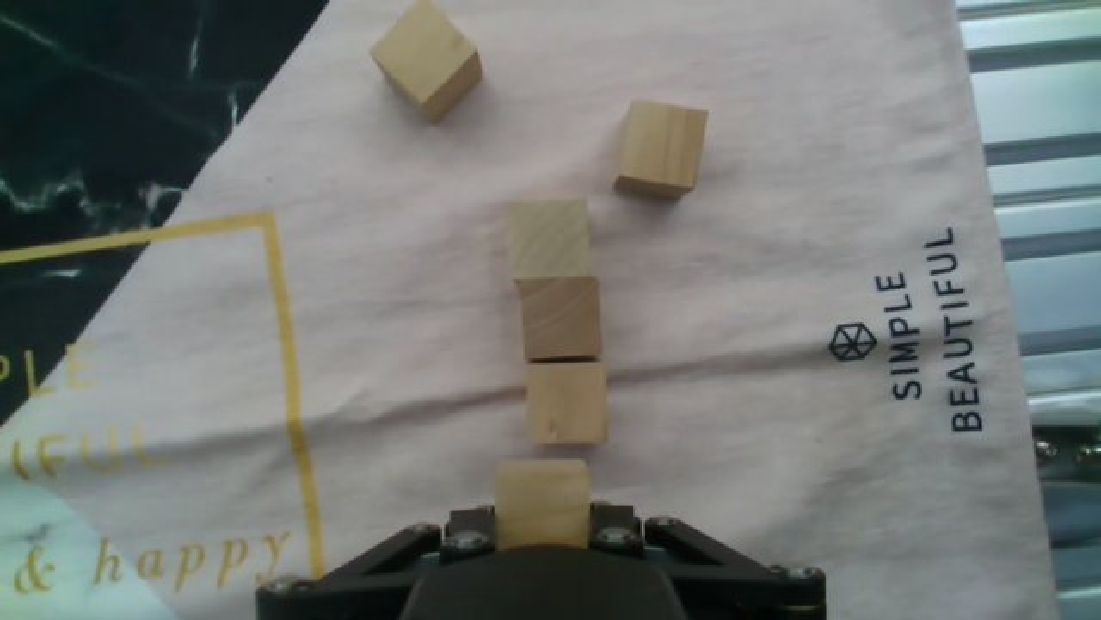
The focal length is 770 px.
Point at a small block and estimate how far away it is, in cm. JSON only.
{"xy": [547, 223], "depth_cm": 29.1}
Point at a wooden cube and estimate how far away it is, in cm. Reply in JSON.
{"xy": [568, 386], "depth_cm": 29.1}
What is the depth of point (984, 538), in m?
0.31
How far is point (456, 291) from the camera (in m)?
0.32
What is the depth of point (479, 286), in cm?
31.8
